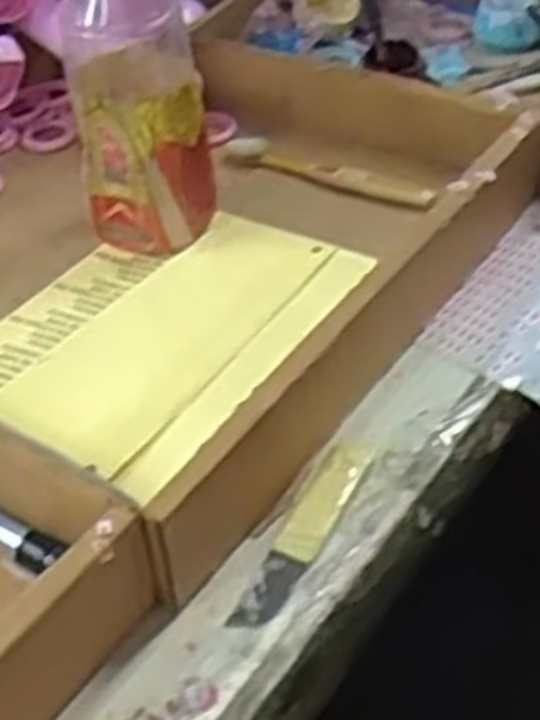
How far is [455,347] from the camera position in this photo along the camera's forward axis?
56.8 cm

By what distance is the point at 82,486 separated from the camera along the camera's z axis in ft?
1.457

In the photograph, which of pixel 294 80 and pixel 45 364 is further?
pixel 294 80

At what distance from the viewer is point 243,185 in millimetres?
688

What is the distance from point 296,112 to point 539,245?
18.5 centimetres

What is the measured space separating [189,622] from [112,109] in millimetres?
262

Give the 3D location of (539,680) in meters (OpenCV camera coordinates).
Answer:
(0.218, 0.258, 0.968)

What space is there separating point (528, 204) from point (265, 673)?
326mm

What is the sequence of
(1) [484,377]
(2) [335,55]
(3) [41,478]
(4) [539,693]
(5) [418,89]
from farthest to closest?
(4) [539,693]
(2) [335,55]
(5) [418,89]
(1) [484,377]
(3) [41,478]

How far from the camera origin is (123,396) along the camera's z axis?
1.771ft

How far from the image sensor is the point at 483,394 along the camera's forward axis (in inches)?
21.32

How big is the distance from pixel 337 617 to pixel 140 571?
0.083m

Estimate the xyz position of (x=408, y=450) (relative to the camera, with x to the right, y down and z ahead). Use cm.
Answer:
(6.2, 4.0, 52.1)

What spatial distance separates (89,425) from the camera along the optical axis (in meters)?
0.523

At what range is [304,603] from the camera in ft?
1.528

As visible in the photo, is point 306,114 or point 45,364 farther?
point 306,114

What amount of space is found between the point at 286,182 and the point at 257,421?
250 millimetres

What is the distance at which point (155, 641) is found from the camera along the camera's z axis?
45.6cm

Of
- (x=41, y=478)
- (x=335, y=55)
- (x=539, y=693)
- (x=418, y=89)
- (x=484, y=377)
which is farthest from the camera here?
(x=539, y=693)

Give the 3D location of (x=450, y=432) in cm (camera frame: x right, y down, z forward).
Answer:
(8.2, 3.2, 52.7)

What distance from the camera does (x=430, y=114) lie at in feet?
2.221

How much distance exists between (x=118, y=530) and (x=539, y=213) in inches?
13.12

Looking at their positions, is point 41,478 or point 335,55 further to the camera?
point 335,55
